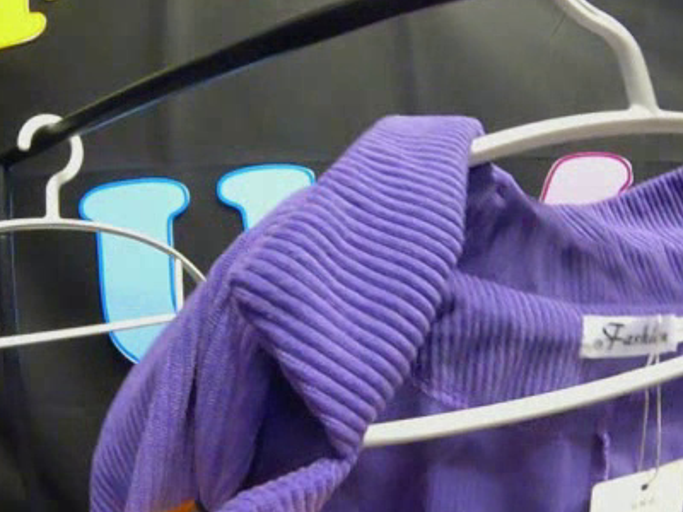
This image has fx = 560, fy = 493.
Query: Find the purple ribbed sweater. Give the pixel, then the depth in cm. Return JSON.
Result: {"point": [496, 309], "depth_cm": 16.2}
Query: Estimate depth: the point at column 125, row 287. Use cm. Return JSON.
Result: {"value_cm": 70.5}
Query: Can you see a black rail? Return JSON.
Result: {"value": true}
